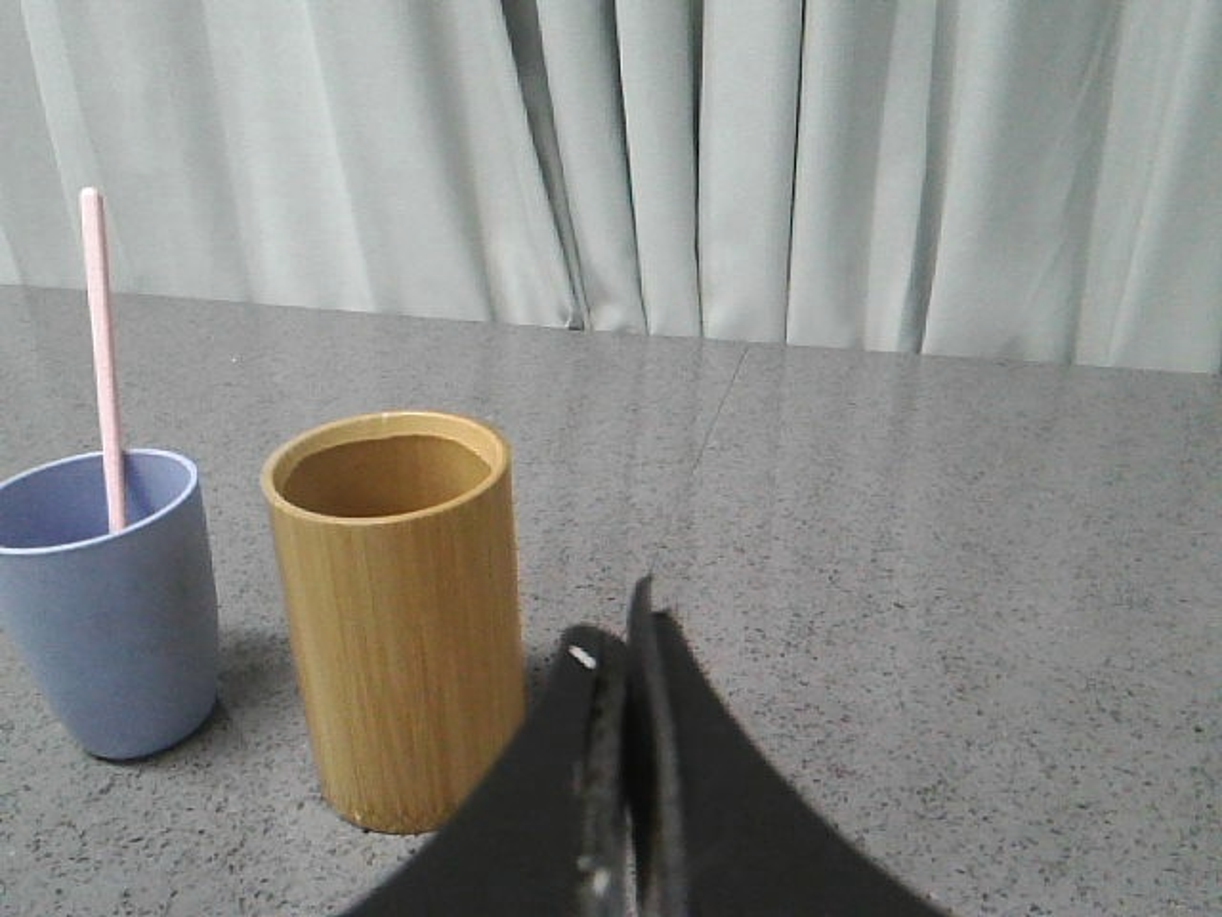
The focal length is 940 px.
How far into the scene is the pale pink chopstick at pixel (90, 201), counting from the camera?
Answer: about 35.8 cm
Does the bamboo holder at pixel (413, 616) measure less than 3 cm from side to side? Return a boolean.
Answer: false
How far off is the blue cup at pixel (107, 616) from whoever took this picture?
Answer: about 33.5 cm
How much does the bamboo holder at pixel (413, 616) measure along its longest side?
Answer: about 15.1 cm
